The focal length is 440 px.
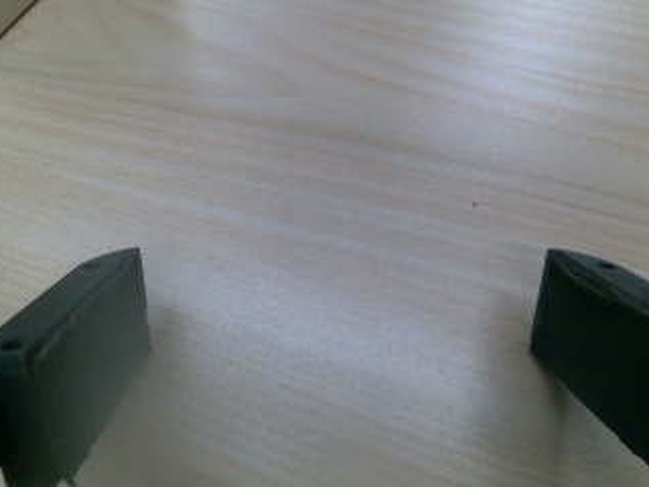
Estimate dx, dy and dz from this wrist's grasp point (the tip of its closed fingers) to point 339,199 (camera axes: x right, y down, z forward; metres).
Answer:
(0.001, -0.018, 0.007)

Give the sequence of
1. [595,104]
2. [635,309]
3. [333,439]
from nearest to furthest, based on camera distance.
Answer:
[635,309], [333,439], [595,104]

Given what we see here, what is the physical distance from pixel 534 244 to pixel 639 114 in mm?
63

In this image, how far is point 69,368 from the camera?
0.059 m

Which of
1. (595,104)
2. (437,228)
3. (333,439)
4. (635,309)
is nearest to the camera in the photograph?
(635,309)

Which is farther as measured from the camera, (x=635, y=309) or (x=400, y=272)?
(x=400, y=272)

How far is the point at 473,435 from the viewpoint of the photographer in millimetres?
94

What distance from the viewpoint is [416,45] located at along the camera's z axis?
151 millimetres

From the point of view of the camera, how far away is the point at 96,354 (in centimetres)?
6.6

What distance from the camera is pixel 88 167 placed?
12.1cm

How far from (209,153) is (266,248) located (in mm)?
35

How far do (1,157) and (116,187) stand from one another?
0.121 feet

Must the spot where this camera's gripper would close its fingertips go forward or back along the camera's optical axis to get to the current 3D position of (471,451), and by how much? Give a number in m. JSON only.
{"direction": "back", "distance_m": 0.020}

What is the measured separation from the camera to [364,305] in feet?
0.349

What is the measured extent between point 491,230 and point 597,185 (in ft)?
0.118

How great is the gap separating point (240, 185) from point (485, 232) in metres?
0.067

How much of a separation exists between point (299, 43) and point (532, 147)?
0.267ft

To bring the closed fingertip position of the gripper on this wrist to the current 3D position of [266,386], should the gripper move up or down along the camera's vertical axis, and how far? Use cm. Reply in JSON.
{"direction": "down", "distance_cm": 2.5}

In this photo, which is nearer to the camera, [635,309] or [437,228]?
[635,309]

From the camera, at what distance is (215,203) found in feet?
0.385

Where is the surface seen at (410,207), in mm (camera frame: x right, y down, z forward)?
(23, -10, 120)

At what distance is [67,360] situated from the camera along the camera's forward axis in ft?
0.193

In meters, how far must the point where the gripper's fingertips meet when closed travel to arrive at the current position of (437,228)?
0.029

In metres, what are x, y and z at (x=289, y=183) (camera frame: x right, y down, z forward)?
(-0.010, -0.017, 0.122)

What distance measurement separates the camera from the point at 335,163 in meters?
0.126

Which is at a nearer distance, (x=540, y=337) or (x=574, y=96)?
(x=540, y=337)

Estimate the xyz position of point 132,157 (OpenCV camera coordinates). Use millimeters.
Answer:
(-55, -25, 123)
